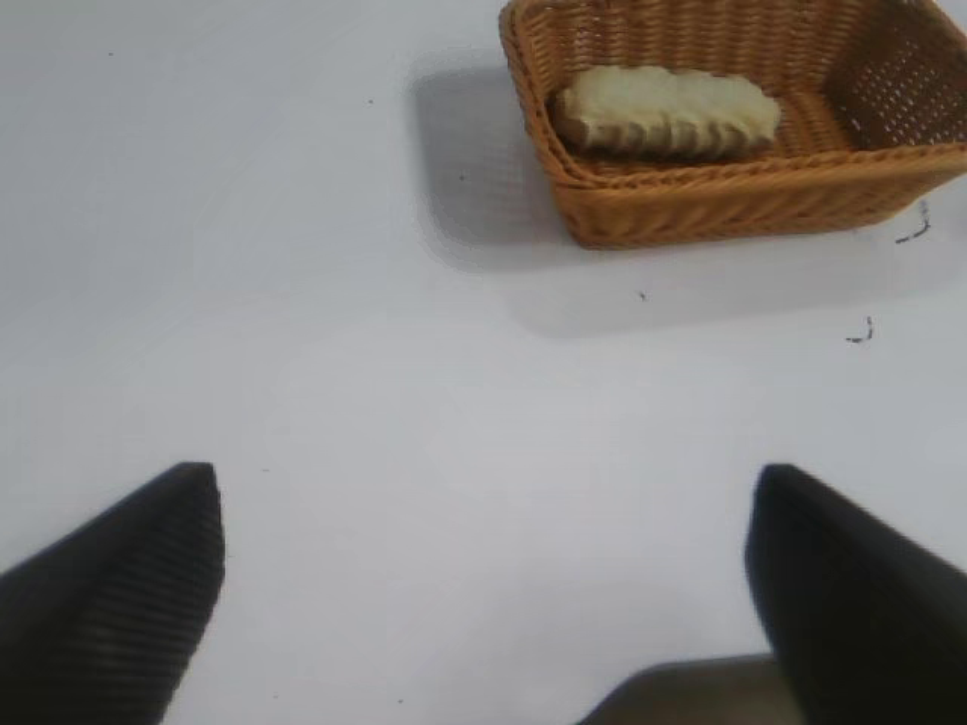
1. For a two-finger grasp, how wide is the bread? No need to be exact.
roughly 5 centimetres
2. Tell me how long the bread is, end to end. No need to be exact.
roughly 13 centimetres
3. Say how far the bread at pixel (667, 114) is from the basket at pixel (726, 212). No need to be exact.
roughly 7 centimetres
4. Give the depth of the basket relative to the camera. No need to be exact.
roughly 41 centimetres
